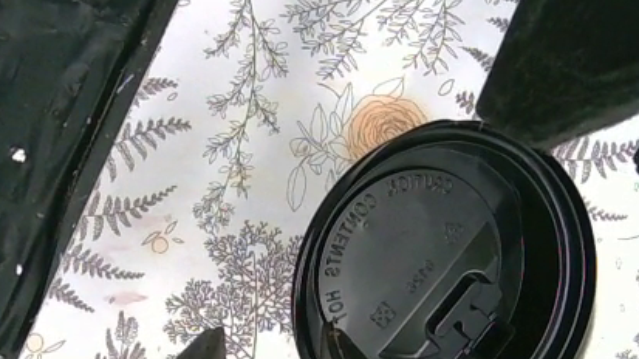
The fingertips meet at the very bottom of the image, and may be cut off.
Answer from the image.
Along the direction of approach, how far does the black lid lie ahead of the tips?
31 millimetres
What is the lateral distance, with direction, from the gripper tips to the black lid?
right: 49 millimetres
